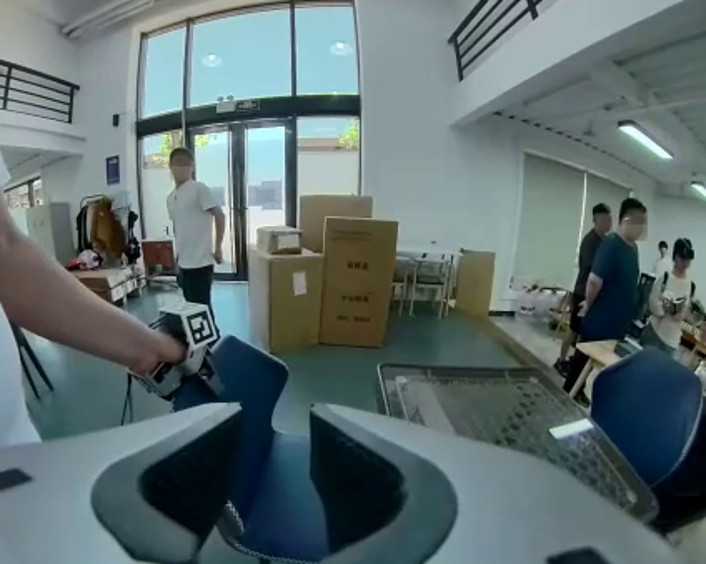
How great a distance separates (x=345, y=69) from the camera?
10.370ft

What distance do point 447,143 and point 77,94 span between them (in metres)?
6.199

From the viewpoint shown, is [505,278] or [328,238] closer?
[328,238]

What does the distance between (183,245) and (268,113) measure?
2649 mm

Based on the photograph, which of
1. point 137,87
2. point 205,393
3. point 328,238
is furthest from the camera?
point 137,87

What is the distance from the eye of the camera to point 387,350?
2.298 meters

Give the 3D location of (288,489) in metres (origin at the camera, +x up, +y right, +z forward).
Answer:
(-0.560, -0.138, 0.544)

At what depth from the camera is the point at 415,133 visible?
3.303 meters

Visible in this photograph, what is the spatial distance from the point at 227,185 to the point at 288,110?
1.444 m

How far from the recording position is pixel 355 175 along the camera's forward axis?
3.628m

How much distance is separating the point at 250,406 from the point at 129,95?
4959mm

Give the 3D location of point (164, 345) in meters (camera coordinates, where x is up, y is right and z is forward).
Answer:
(-0.100, -0.287, 0.309)

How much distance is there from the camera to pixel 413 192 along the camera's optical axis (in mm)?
3499

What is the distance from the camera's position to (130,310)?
2.271 m

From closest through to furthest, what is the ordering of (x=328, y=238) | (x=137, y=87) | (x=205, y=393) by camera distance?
1. (x=205, y=393)
2. (x=328, y=238)
3. (x=137, y=87)

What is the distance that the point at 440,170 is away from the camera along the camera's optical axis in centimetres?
346.4

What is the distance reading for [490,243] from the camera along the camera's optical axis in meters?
3.816

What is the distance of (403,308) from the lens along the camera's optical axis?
3360 millimetres

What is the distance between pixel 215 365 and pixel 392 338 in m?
2.196

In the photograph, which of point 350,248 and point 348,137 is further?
point 348,137

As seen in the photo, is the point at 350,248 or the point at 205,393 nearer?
the point at 205,393

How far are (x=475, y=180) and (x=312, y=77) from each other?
108.90 inches

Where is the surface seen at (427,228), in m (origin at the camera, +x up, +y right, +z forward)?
(0.745, 1.061, 3.638)
